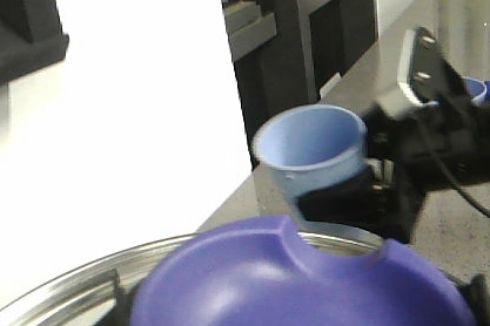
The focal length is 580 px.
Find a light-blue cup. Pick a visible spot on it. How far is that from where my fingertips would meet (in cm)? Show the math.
Where the fingertips would meet: at (309, 322), depth ≈ 11.6 cm
Light-blue cup: at (309, 145), depth ≈ 48.0 cm
Ahead = object depth - fingertip depth = 48.0 - 11.6 = 36.4 cm
Right of the fingertips ≈ -0.2 cm
Down from the fingertips ≈ -4.3 cm
Distance = √(ahead² + right² + down²) = √(36.4² + (-0.2)² + (-4.3)²) = 36.7 cm
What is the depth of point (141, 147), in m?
0.686
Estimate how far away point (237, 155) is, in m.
0.919
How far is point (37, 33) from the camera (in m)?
0.452
